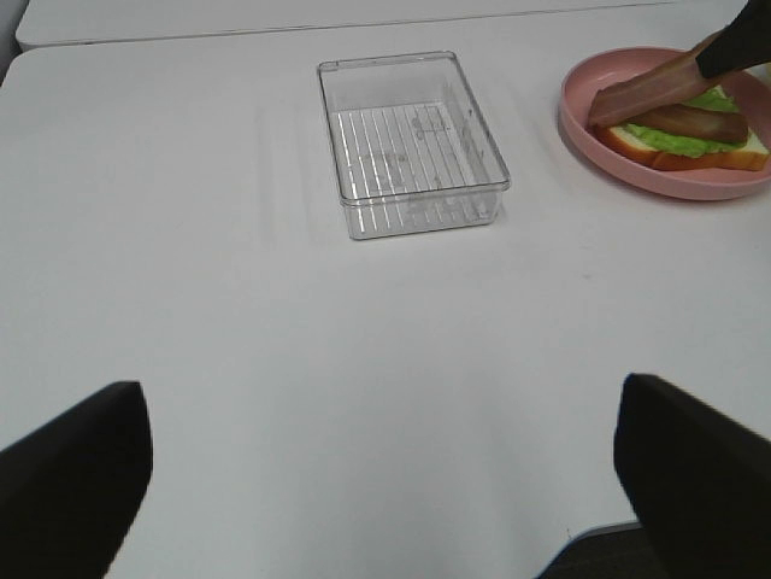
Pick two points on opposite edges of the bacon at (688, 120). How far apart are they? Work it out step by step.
Physical span ≈ 2.7 cm
Edge pixels: (686, 135), (691, 106)
Apparent span = √((691 - 686)² + (135 - 106)²) = 29 px
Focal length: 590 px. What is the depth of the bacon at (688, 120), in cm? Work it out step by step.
Depth = focal length · physical span / apparent span = 590 · 2.7 / 29 = 54.9 cm
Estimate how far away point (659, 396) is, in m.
0.106
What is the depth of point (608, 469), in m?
0.359
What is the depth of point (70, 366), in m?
0.401
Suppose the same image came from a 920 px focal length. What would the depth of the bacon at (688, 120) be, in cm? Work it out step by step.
Depth = focal length · physical span / apparent span = 920 · 2.7 / 29 = 85.7 cm
